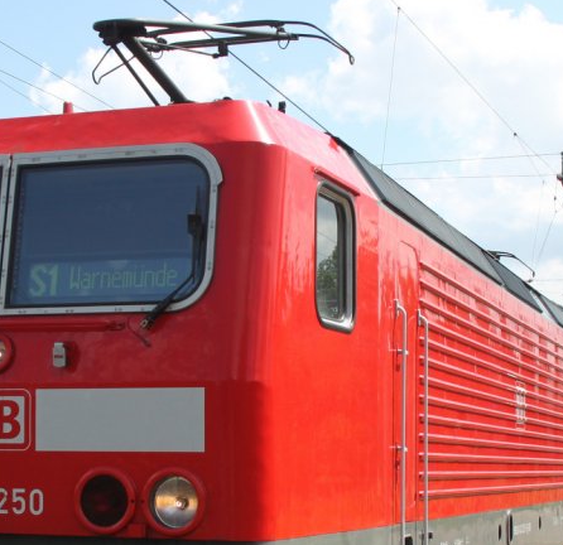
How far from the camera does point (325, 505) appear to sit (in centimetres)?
608

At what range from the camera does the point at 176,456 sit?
5499mm

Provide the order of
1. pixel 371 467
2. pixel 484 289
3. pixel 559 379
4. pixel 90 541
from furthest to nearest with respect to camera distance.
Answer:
pixel 559 379 > pixel 484 289 > pixel 371 467 > pixel 90 541

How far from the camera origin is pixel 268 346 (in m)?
5.59

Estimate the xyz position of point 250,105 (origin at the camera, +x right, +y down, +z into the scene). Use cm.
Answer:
(-14, -74, 601)

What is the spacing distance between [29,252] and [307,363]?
1.35 meters

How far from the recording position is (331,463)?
20.3 ft

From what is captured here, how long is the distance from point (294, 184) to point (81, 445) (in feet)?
4.87

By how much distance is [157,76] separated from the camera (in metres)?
7.37

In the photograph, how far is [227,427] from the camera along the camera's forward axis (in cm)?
547

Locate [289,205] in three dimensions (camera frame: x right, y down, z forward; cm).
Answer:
(3, -29, 588)

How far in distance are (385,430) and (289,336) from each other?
4.67 ft

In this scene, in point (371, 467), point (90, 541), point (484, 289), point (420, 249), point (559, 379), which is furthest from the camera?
point (559, 379)

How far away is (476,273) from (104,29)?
12.8 feet

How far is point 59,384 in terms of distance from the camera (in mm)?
5696

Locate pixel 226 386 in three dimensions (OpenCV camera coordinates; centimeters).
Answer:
(-23, 47, 550)

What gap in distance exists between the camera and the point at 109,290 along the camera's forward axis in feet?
19.1

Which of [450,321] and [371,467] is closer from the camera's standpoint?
[371,467]

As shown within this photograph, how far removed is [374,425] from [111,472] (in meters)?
1.73

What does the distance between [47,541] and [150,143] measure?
5.97 feet

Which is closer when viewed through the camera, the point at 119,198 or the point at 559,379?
the point at 119,198

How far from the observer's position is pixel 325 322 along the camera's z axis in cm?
618

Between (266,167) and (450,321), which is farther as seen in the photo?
(450,321)
